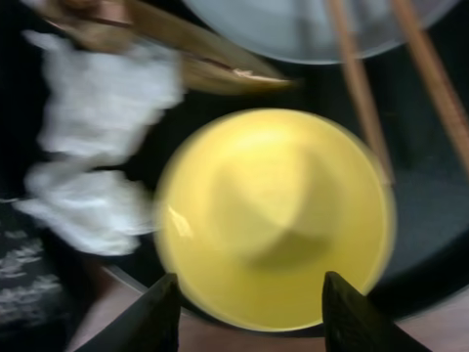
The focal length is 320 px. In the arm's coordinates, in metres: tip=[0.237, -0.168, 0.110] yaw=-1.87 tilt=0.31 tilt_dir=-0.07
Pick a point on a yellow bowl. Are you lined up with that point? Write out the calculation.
Yellow bowl: at (277, 204)
Spot straight below the gripper: (264, 201)
Error right in the picture ≈ 0.009 m
Error up in the picture ≈ -0.001 m
Picture right, in the arm's axes = (cos(yaw), sin(yaw)) = (cos(-1.87), sin(-1.87)) = (-0.295, -0.956)
Picture up, in the arm's axes = (-sin(yaw), cos(yaw)) = (0.956, -0.295)
Move = error right × picture right + error up × picture up = 0.009 × (-0.295, -0.956) + (-0.001) × (0.956, -0.295) = (-0.004, -0.008) m
Goal = tip + move = (0.237, -0.168) + (-0.004, -0.008) = (0.233, -0.176) m
Distance to move = √((-0.004)² + (-0.008)²) = 0.009 m
Lined up (within 0.02 m)? 0.009 < 0.02, so yes
